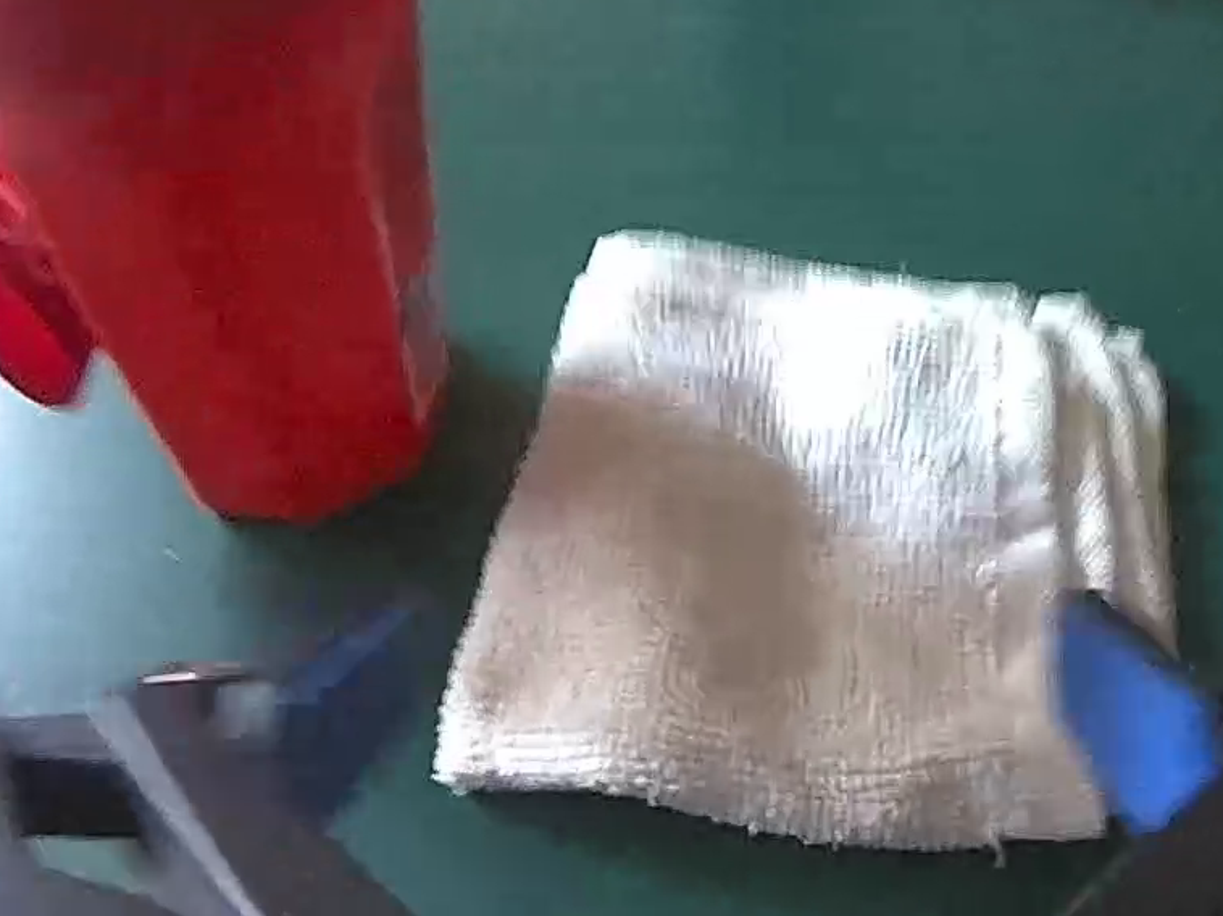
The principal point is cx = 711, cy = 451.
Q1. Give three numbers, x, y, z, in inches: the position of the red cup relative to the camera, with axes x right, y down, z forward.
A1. [-3.2, -1.4, 6.2]

